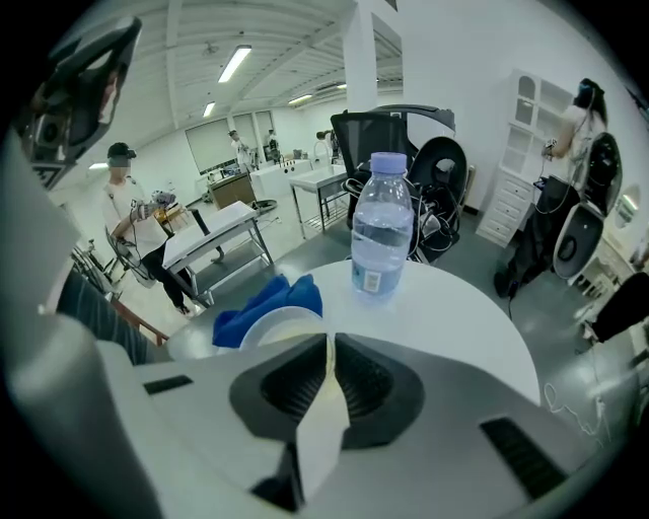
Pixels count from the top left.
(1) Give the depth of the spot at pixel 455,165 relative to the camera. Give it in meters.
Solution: Roughly 0.538 m.
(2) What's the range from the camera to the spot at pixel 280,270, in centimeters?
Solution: Estimated at 125.1 cm.
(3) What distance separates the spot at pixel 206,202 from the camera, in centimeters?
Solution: About 369.3 cm from the camera.
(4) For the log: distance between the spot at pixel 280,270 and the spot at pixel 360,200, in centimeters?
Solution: Just about 120.9 cm.
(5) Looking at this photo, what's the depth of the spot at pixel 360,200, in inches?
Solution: About 5.7 in.
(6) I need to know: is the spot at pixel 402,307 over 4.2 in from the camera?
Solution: Yes
